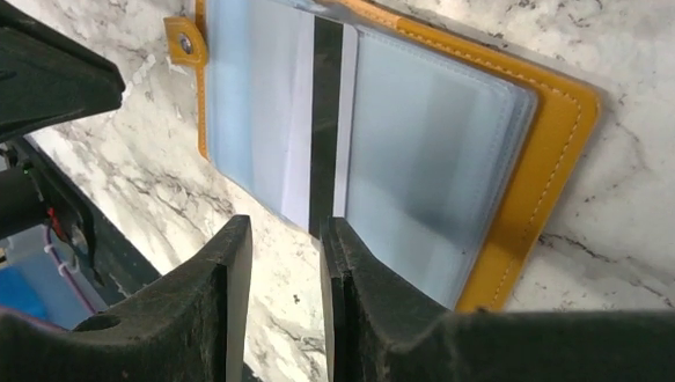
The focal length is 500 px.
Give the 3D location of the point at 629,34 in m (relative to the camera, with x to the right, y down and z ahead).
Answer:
(0.064, -0.035, 0.112)

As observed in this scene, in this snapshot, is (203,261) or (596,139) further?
(596,139)

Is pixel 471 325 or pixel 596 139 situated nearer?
pixel 471 325

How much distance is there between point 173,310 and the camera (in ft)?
0.26

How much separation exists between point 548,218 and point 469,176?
0.02 m

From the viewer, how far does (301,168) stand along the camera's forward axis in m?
0.19

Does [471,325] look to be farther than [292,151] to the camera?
No

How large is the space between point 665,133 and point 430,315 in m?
0.08

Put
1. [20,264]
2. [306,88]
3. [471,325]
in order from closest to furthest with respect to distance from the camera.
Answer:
1. [471,325]
2. [306,88]
3. [20,264]

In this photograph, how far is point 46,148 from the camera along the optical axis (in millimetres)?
450

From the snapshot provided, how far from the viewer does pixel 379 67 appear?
0.15m

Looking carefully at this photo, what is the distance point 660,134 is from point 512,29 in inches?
1.66

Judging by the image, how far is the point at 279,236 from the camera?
0.24 m

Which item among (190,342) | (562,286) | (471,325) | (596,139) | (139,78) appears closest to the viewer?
(471,325)

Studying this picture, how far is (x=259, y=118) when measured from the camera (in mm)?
196

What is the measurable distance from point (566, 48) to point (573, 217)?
0.04 metres

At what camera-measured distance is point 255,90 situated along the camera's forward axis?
0.19 meters

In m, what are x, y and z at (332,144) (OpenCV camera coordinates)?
(-0.002, -0.016, 0.171)

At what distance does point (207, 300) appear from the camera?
0.09m

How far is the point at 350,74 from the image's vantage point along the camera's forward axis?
154mm

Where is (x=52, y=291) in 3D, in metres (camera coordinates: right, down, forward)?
(-0.390, 0.137, 0.670)

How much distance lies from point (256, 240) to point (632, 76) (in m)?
0.18

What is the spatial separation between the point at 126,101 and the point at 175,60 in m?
0.10
